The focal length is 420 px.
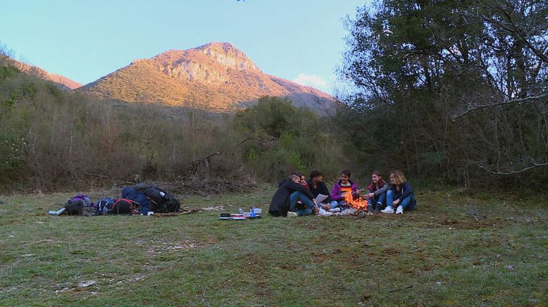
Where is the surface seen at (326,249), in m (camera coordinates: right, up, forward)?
(0.64, -1.17, 5.07)

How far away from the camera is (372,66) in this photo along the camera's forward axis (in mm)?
14859

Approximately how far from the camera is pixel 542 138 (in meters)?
10.6

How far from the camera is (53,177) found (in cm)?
1597

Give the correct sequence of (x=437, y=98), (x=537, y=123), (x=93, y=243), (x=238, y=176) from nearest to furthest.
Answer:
1. (x=93, y=243)
2. (x=537, y=123)
3. (x=437, y=98)
4. (x=238, y=176)

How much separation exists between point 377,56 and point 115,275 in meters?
12.5

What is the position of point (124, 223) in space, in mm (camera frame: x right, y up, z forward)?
(-2714, -1271, 7535)

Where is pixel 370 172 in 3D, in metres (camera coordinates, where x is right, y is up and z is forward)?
(3.68, -0.71, 15.80)

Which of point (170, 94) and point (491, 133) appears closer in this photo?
point (491, 133)

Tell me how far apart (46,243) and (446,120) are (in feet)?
38.0

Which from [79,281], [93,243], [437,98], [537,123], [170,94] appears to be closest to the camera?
[79,281]

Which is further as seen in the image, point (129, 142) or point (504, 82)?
point (129, 142)

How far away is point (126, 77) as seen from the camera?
37.2 metres

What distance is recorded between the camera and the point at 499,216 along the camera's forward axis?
7973 mm

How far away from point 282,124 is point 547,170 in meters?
18.3

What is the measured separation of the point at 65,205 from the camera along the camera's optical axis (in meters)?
9.17

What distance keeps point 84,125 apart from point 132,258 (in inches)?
646

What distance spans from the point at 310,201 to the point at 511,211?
14.5 ft

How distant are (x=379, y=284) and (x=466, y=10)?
823 centimetres

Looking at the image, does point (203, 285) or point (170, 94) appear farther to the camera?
point (170, 94)

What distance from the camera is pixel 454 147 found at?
13.0 meters

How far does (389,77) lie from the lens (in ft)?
47.8

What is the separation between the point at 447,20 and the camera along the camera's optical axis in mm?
12844
